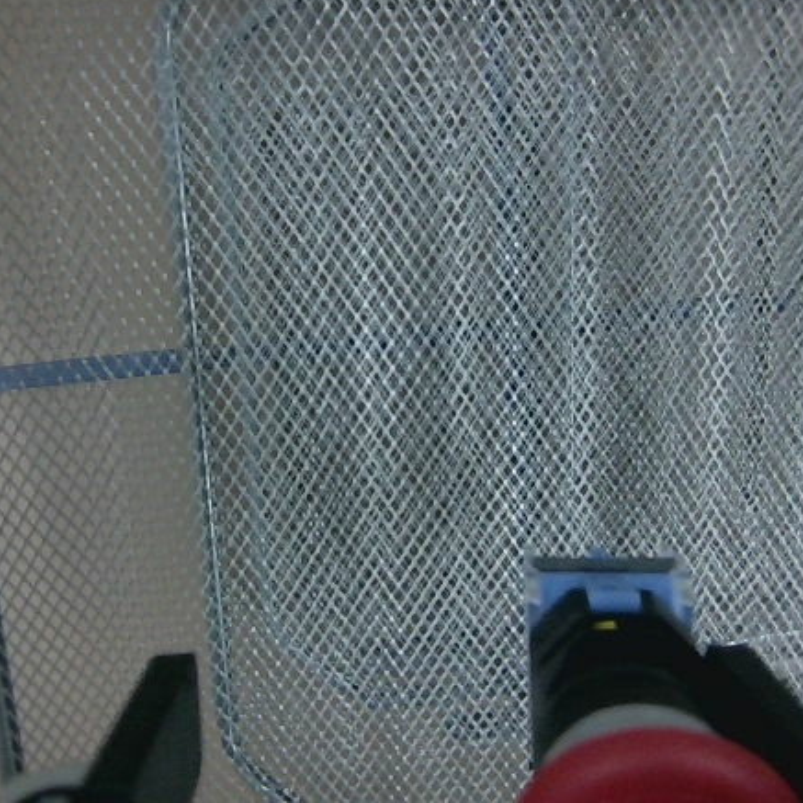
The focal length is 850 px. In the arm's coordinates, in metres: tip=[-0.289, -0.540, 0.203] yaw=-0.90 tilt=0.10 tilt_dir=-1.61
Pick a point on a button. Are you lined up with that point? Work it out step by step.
Button: at (629, 712)
Where the gripper would land: (380, 446)
Error right in the image ≈ 0.029 m
Error up in the image ≈ 0.000 m
Image right, in the arm's axes = (cos(yaw), sin(yaw)) = (cos(-0.90), sin(-0.90)) = (0.622, -0.783)
Image up, in the arm's axes = (-sin(yaw), cos(yaw)) = (0.783, 0.622)
Move = error right × image right + error up × image up = 0.029 × (0.622, -0.783) + 0.000 × (0.783, 0.622) = (0.018, -0.023) m
Target = tip + move = (-0.289, -0.540) + (0.018, -0.023) = (-0.271, -0.563) m
Distance to move = √(0.018² + (-0.023)²) = 0.029 m
Lined up (within 0.02 m)? 0.029 ≥ 0.02, so no
